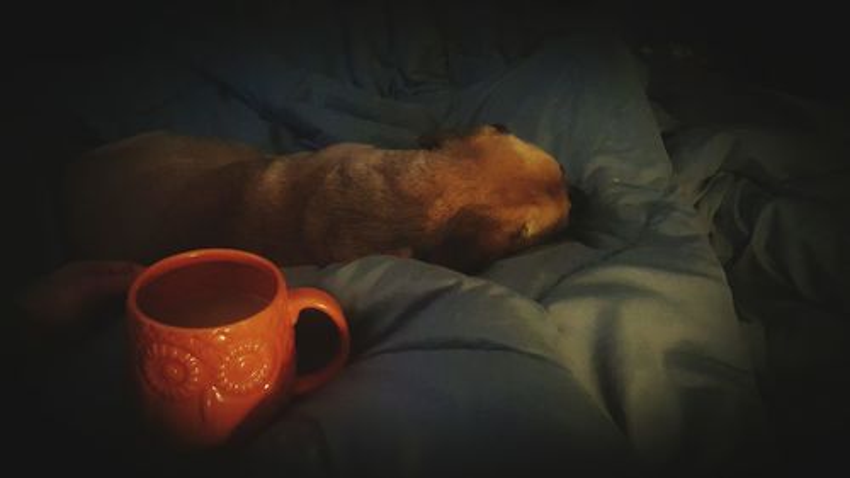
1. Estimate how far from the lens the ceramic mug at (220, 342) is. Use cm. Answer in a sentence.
From the look of it, the ceramic mug at (220, 342) is 60.0 centimetres from the camera.
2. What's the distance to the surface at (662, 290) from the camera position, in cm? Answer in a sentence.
The surface at (662, 290) sits 79.2 centimetres from the camera.
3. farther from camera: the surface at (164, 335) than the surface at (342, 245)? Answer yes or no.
no
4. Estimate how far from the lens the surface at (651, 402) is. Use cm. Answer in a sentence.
From the lens, the surface at (651, 402) is about 70.6 centimetres away.
